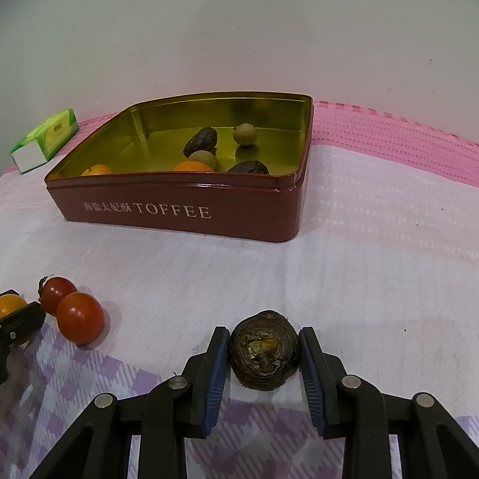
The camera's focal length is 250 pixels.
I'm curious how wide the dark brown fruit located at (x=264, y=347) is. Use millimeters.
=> Approx. 32 mm
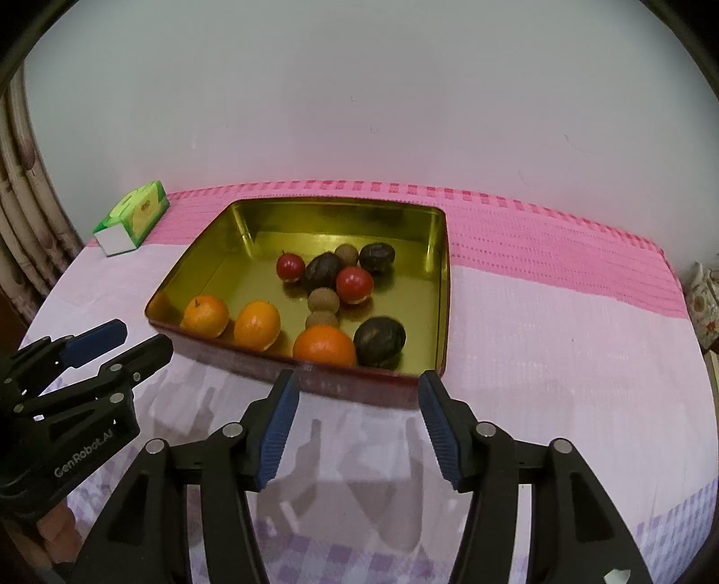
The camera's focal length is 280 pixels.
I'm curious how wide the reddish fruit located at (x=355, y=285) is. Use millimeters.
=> Approx. 30 mm
